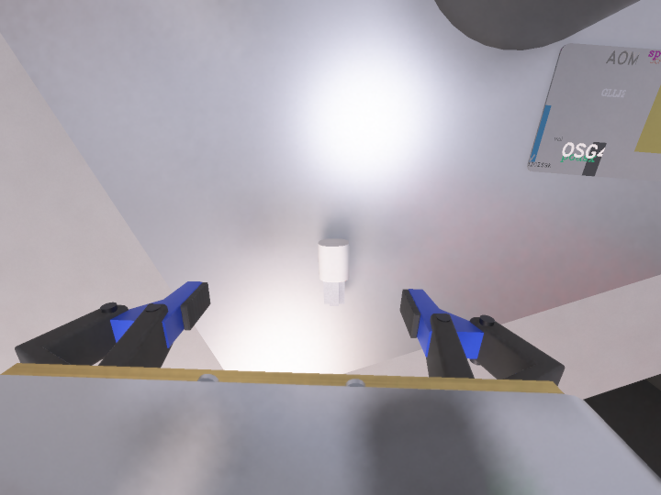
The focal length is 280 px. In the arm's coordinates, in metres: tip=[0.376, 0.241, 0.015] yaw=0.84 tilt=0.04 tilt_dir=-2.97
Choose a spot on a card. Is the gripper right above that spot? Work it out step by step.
Card: pixel (601, 115)
Going straight down, the gripper lands at: (313, 263)
Gap right in the picture ≈ 0.132 m
Gap up in the picture ≈ 0.081 m
Picture right, in the arm's axes = (cos(yaw), sin(yaw)) = (cos(0.84), sin(0.84)) = (0.667, 0.745)
Picture up, in the arm's axes = (-sin(yaw), cos(yaw)) = (-0.745, 0.667)
Move = gap right * picture right + gap up * picture up = 0.132 * (0.667, 0.745) + 0.081 * (-0.745, 0.667) = (0.028, 0.152) m
Goal = tip + move = (0.376, 0.241) + (0.028, 0.152) = (0.404, 0.393) m
Length of the move = sqrt(0.028^2 + 0.152^2) = 0.155 m
Lined up (within 0.02 m)? 0.155 >= 0.02, so no
